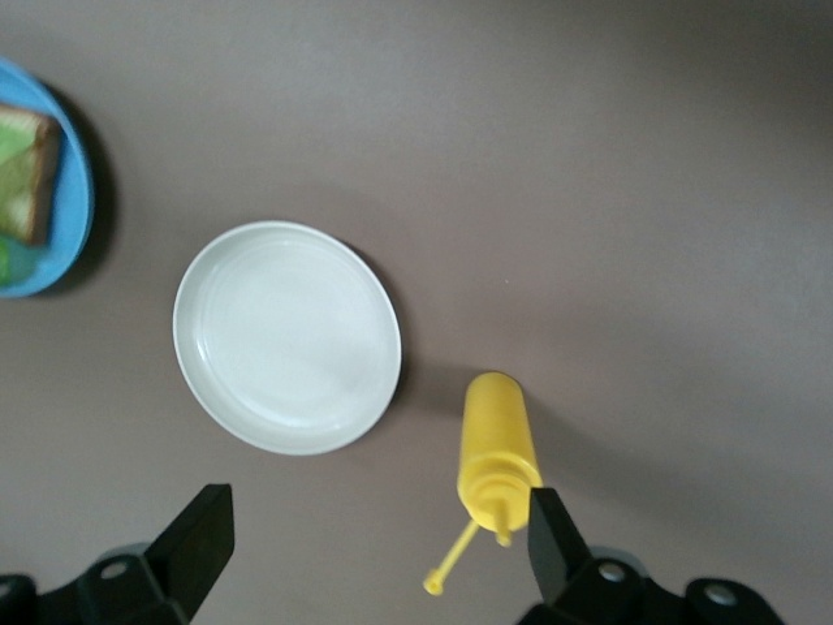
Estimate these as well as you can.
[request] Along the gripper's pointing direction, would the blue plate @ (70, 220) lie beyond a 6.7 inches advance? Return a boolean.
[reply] True
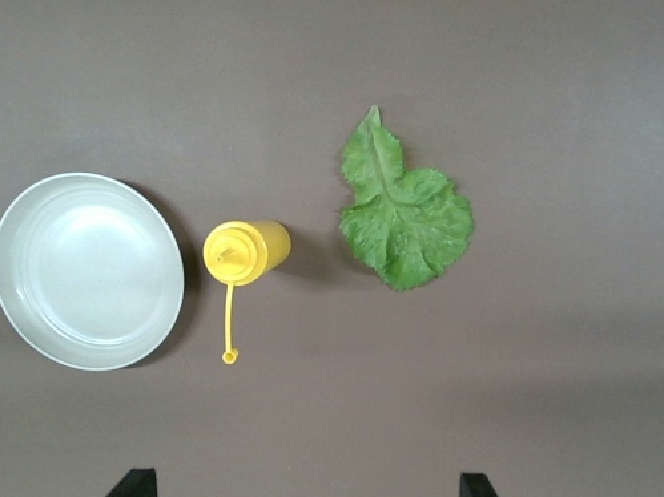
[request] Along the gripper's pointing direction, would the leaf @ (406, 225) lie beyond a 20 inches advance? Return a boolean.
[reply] False
